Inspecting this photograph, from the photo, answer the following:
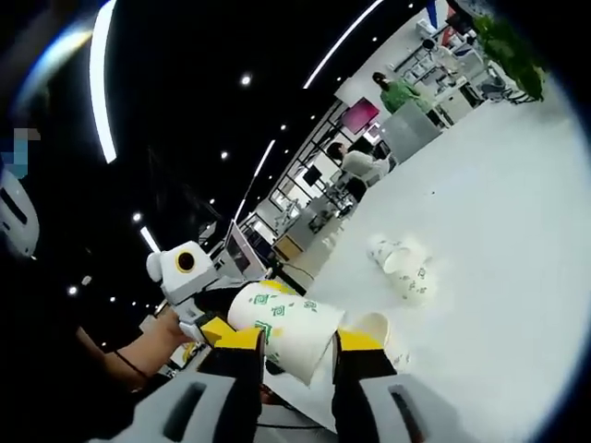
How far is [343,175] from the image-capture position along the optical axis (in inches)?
189.25

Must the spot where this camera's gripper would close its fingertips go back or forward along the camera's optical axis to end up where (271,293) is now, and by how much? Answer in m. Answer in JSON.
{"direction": "forward", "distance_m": 0.032}

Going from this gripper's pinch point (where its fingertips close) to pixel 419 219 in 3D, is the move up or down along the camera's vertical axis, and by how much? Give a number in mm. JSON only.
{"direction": "up", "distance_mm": 104}

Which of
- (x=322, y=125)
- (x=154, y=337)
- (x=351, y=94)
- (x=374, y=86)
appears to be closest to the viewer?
(x=154, y=337)

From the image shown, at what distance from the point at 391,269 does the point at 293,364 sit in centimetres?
21.5

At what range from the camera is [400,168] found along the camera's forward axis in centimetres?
96.8

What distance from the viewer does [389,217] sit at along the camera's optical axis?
0.635 m

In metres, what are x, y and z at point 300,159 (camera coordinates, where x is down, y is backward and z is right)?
(-2.370, -5.587, 0.126)

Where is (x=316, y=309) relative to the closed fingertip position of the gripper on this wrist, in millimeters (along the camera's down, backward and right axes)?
(-1, -13, 4)

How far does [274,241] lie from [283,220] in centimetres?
67.4

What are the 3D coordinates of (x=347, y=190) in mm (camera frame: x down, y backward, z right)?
(-1205, -4814, 1321)

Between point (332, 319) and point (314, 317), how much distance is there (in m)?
0.014

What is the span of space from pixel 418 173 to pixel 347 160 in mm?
1598

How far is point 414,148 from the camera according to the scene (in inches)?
47.53

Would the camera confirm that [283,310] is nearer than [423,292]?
Yes

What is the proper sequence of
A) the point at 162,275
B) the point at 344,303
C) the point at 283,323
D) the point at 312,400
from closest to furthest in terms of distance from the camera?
the point at 283,323, the point at 162,275, the point at 312,400, the point at 344,303

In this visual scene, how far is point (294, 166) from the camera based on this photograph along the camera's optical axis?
574.3 cm

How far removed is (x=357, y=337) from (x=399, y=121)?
1.661 meters

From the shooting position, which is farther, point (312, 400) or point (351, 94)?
point (351, 94)

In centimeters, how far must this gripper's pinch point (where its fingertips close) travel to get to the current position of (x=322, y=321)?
0.9

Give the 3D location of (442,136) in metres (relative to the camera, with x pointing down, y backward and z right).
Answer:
(-0.522, -0.689, 0.753)

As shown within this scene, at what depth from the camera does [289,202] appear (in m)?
5.592

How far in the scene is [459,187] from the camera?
359 mm

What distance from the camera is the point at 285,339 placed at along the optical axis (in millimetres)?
128

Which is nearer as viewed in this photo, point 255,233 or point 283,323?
point 283,323

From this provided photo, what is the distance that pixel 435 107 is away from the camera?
1581 mm

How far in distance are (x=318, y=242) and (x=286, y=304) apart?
465.4 centimetres
